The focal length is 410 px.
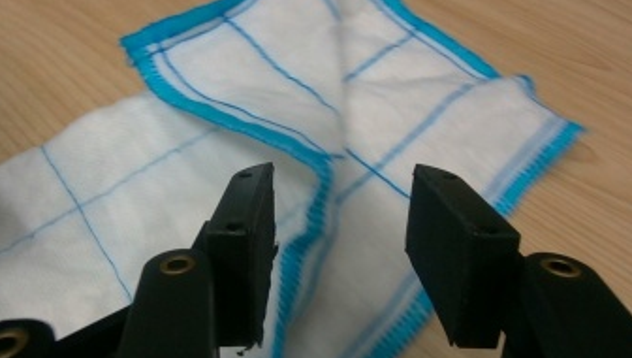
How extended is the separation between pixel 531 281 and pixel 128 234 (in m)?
0.13

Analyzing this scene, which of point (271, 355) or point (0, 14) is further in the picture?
point (0, 14)

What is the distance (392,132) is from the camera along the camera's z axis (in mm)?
182

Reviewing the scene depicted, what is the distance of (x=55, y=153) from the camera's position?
15.8cm

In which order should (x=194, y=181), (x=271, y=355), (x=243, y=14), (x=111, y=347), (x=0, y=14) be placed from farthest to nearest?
1. (x=0, y=14)
2. (x=243, y=14)
3. (x=194, y=181)
4. (x=271, y=355)
5. (x=111, y=347)

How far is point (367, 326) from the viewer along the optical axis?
137 millimetres

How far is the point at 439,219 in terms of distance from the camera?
80 millimetres

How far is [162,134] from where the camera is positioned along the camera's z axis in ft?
0.52

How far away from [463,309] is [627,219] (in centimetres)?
13.8

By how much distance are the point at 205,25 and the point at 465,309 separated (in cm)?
15.2

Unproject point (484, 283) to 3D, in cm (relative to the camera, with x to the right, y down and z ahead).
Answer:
(2.9, 1.8, 7.1)

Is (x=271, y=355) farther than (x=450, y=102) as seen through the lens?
No

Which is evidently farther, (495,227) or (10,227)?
(10,227)

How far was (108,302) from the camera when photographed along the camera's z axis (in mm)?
132

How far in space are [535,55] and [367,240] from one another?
146 millimetres

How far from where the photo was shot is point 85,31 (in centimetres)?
20.9

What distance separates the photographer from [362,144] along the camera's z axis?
7.00 inches

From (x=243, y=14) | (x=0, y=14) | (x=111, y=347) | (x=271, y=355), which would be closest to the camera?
(x=111, y=347)

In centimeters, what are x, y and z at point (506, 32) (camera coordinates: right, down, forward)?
(10.5, -8.0, 22.8)

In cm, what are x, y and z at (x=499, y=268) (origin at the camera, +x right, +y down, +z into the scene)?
(3.1, 1.5, 7.0)

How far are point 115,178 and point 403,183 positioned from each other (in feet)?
0.37

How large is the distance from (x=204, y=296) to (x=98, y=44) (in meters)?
0.19

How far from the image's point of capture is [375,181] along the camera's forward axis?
0.17m
